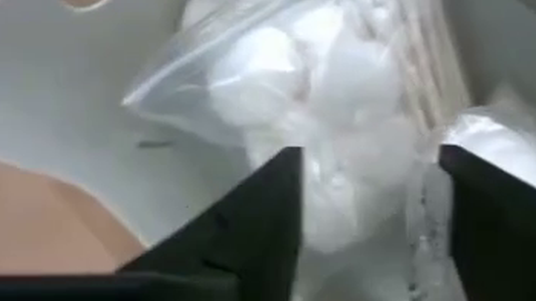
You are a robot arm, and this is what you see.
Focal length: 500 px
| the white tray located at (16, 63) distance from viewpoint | 14.1cm |
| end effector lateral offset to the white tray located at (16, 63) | left 10.0cm |
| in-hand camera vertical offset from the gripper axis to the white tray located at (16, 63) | up 1.3cm |
